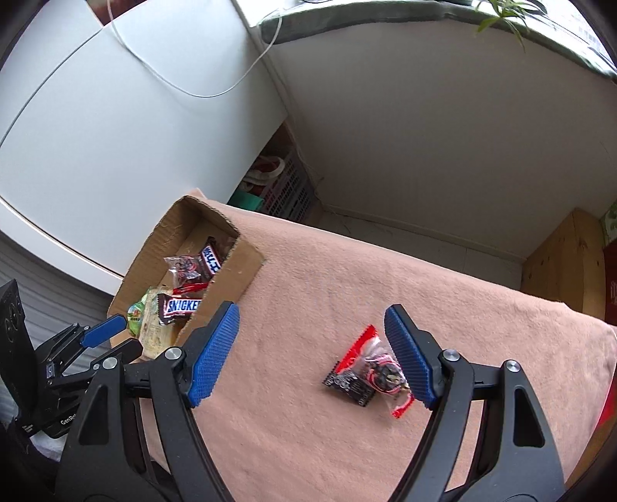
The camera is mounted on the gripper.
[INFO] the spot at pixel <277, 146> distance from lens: 76.4 cm
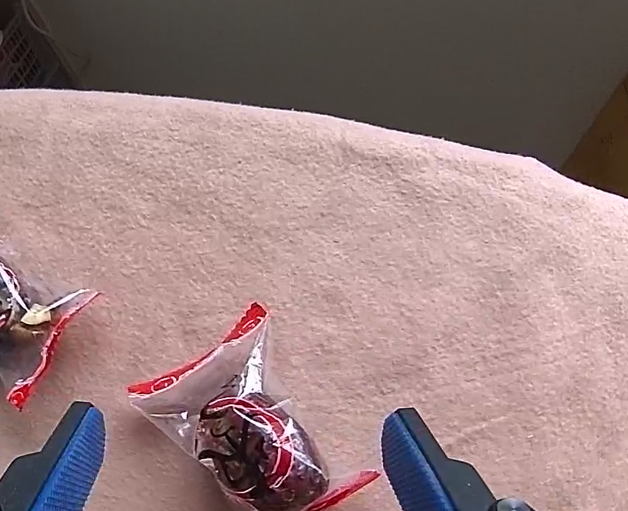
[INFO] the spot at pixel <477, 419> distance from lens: 15.9 cm
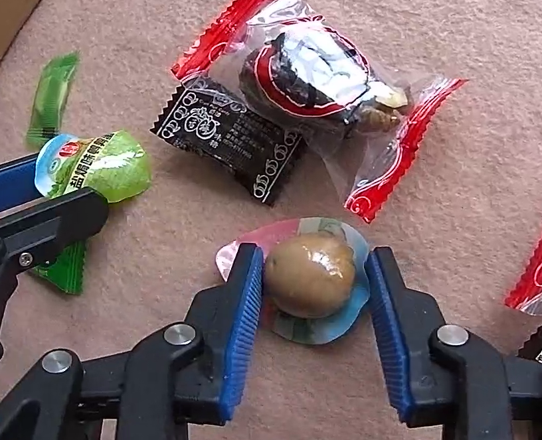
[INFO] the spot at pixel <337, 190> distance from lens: 13.1 cm
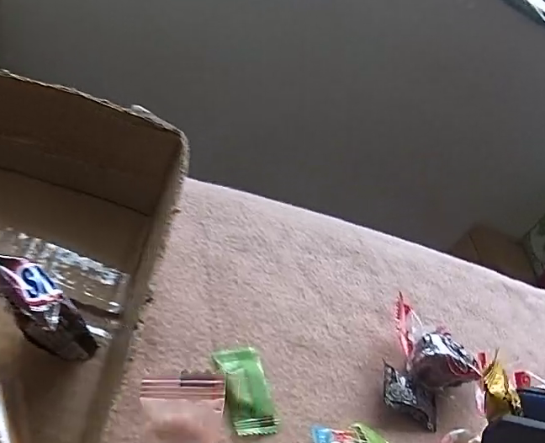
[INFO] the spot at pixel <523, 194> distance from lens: 95.8 cm
